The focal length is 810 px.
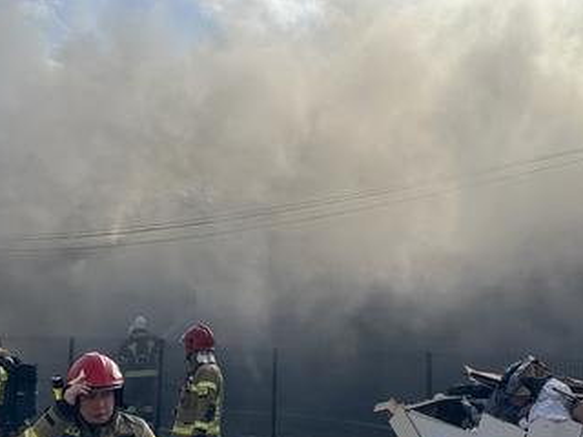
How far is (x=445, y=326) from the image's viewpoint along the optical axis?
13615 mm

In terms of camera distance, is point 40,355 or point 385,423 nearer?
point 385,423

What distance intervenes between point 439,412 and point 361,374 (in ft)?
20.1

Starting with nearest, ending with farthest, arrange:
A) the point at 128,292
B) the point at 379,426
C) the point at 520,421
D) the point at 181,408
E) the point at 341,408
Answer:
the point at 520,421 → the point at 181,408 → the point at 379,426 → the point at 341,408 → the point at 128,292

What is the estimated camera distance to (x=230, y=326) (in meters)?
16.1

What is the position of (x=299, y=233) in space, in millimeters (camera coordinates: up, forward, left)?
(-314, 15710, -160)

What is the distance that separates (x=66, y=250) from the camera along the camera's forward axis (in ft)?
64.5

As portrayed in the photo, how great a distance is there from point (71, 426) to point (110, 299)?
15862 millimetres

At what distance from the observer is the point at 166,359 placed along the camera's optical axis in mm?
14281

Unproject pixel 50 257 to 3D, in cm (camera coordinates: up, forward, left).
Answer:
(-98, 1987, 595)

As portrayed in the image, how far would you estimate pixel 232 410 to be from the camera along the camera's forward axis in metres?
12.4

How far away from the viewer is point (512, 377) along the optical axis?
648cm

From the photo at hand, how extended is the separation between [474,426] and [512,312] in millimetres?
7188

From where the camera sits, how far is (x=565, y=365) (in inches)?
401

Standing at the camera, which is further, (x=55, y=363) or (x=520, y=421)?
(x=55, y=363)

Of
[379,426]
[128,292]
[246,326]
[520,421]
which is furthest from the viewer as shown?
[128,292]

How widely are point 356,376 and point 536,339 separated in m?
2.98

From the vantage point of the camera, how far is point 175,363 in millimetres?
14255

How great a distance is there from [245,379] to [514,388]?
7701 mm

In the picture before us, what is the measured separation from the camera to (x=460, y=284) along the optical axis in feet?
45.2

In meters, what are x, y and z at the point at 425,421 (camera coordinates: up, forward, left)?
(-1.57, 6.17, -1.03)

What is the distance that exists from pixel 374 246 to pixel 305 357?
239cm

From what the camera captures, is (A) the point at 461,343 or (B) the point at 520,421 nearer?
(B) the point at 520,421
